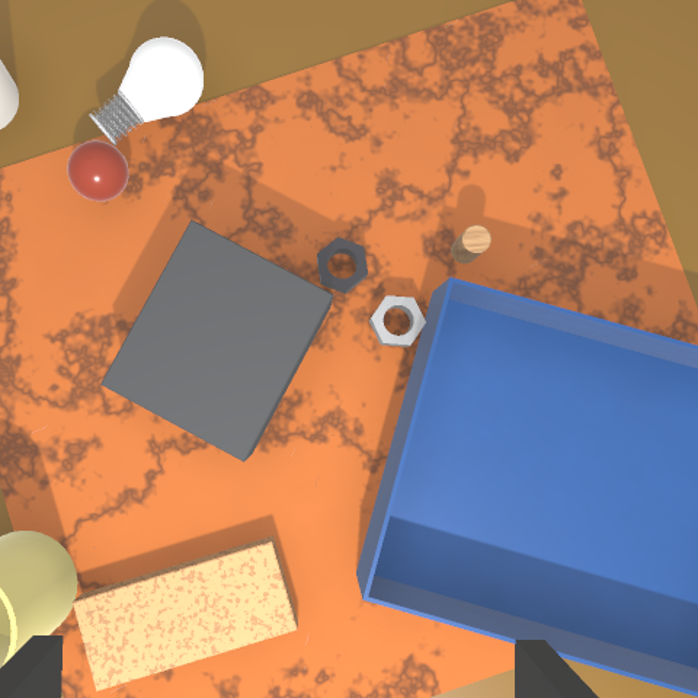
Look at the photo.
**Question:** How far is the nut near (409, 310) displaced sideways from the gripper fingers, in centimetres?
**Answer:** right: 7.8 centimeters

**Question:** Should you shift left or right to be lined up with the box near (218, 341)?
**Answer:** left

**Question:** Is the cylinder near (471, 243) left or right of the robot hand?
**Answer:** right

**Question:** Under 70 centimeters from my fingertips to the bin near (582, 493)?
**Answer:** yes

